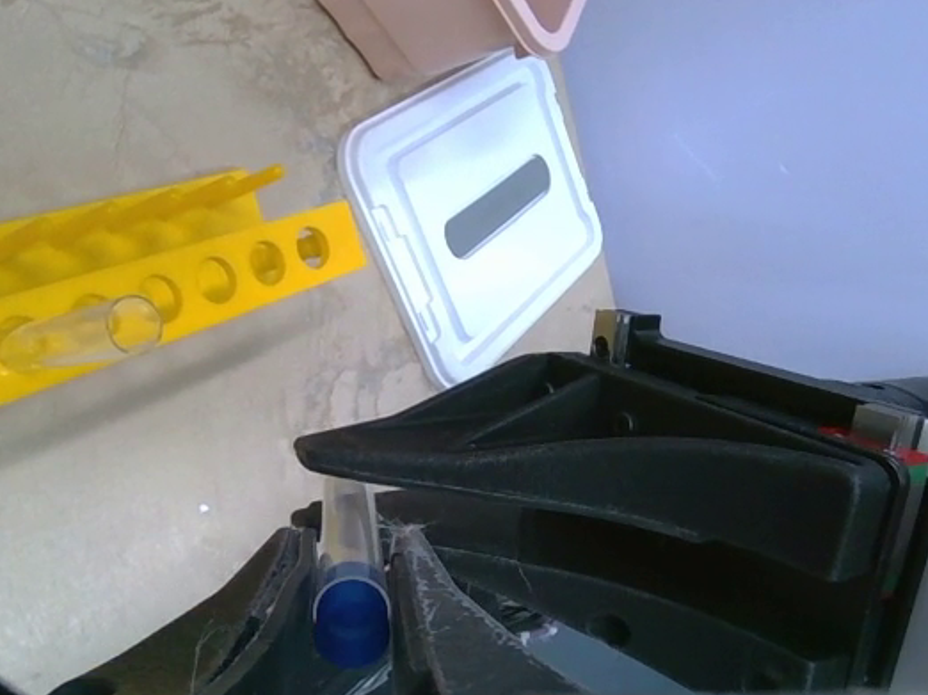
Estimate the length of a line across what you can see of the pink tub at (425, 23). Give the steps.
Actual span ≈ 15.8 cm
Edge pixels: (342, 28), (573, 28)
Apparent span = 573 - 342 = 231 px
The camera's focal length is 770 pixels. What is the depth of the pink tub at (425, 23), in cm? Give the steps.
Distance = focal length × actual span / apparent span = 770 × 15.8 / 231 = 52.7 cm
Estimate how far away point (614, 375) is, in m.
0.19
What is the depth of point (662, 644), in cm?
16.7
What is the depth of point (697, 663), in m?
0.16
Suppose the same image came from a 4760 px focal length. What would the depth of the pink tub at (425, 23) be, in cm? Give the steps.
Distance = focal length × actual span / apparent span = 4760 × 15.8 / 231 = 325.6 cm
